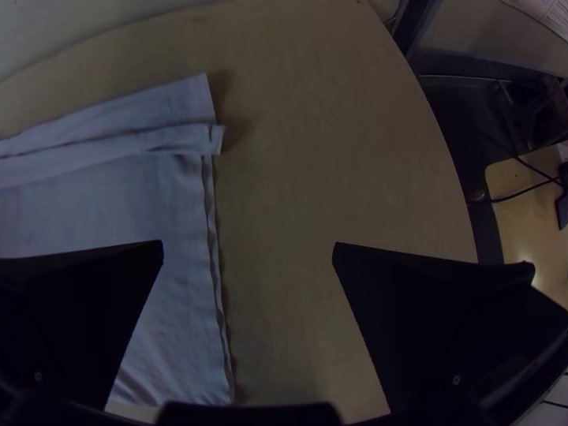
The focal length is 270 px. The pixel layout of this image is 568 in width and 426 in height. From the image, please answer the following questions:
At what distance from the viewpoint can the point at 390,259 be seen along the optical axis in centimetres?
7.6

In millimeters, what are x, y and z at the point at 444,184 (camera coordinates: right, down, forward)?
(213, -30, 311)

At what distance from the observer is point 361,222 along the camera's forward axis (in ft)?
0.960

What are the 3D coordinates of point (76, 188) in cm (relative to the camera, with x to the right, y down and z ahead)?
(-25.5, -2.4, 26.5)

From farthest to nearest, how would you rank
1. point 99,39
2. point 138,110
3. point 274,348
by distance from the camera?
point 99,39, point 138,110, point 274,348

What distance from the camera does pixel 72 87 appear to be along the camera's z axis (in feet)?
0.965

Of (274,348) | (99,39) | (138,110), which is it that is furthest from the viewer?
(99,39)

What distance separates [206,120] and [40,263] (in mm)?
277

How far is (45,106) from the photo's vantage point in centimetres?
28.4

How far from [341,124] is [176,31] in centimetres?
29.3

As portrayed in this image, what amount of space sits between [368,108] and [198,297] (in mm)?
303

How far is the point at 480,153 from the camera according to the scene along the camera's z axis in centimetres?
82.2

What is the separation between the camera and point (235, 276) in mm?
271

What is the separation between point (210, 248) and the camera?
27.2 cm

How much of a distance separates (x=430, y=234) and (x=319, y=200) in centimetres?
14.8

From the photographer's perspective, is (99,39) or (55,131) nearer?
(55,131)

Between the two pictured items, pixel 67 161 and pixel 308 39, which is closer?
pixel 67 161

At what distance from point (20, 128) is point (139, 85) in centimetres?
24.4

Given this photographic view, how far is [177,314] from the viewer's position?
25.5cm

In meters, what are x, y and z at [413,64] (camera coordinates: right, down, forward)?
(0.378, -0.394, 0.610)

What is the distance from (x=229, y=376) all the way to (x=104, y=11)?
0.578 metres

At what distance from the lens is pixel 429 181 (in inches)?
12.21
